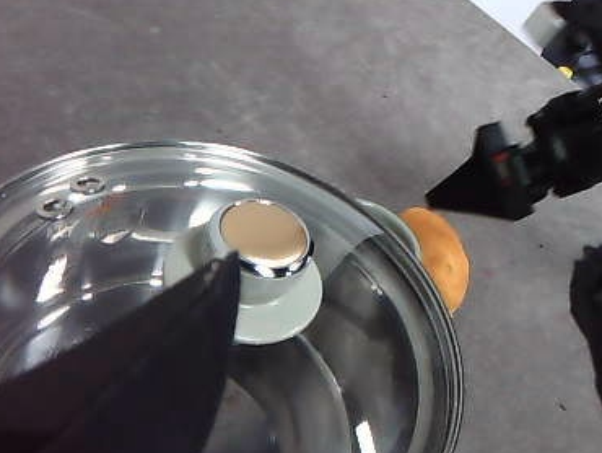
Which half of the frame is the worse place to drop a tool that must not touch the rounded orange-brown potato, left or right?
right
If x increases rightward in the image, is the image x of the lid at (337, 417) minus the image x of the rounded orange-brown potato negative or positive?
negative
